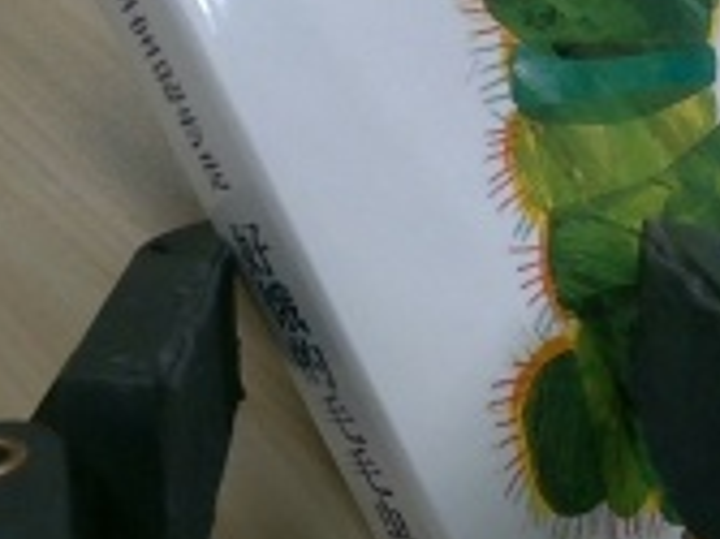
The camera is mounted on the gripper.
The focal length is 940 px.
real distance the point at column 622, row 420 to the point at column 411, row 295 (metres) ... 0.026
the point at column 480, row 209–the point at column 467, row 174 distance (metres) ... 0.004
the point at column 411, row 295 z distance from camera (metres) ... 0.100
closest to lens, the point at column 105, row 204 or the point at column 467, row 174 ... point at column 467, row 174
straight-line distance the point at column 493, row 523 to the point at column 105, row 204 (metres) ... 0.082
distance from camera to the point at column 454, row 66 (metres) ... 0.103
